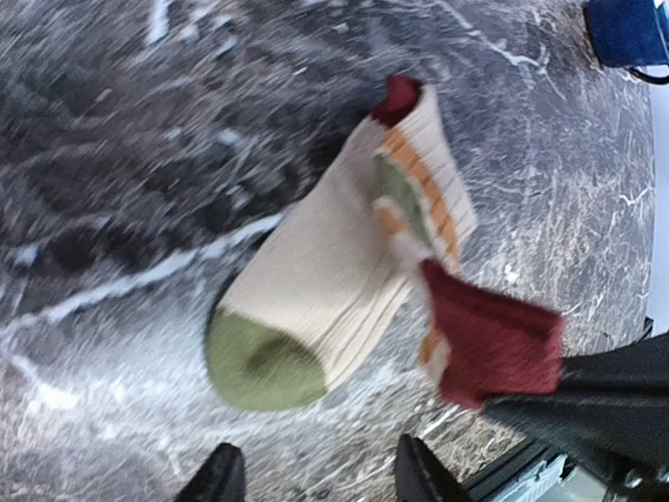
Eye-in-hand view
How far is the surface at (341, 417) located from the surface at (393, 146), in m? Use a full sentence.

From the surface at (341, 417) to the surface at (393, 146) it is 0.14 m.

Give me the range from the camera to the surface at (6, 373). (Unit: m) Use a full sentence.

Relative to the camera, the surface at (6, 373) sits at a depth of 0.12 m.

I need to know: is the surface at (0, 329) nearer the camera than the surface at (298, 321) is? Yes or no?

yes

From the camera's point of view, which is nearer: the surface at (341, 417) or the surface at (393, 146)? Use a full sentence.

Looking at the surface at (341, 417) and the surface at (393, 146), what sits nearer the lens is the surface at (393, 146).

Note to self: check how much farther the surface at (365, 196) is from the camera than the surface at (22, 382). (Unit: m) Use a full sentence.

The depth gap between the surface at (22, 382) and the farther surface at (365, 196) is 0.07 m.

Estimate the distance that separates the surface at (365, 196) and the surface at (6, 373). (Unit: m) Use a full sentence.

The distance of the surface at (365, 196) from the surface at (6, 373) is about 0.18 m.

